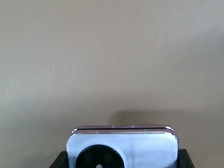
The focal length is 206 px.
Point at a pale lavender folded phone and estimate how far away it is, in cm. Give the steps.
Location: (121, 164)
Opposite edges: (69, 166), (176, 166)
Size in the image = 176 - 69 = 107 px
True size: about 7.0 cm
Distance = focal length * true size / size in the image = 206 * 7.0 / 107 = 13.5 cm
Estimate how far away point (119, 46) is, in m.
0.19
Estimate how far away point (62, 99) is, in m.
0.19
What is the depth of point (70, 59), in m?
0.19
